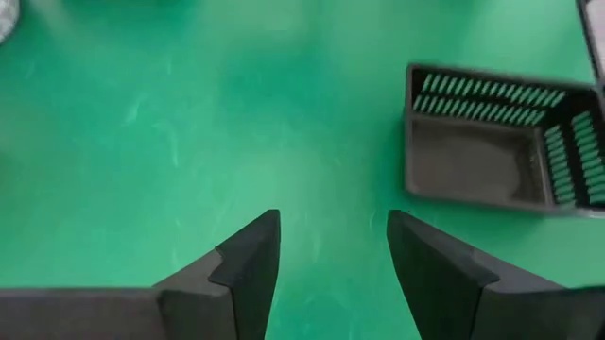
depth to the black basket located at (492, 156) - 0.28 metres.
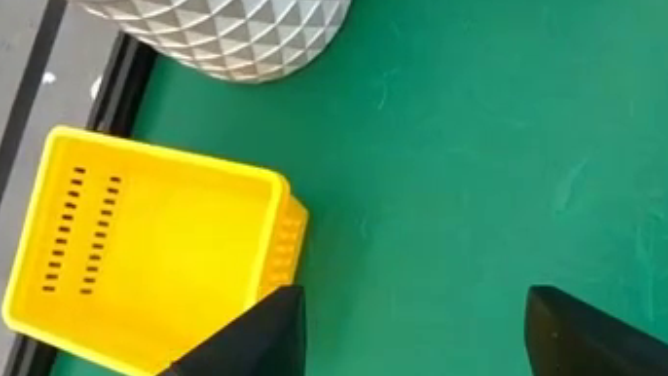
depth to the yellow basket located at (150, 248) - 0.39 metres.
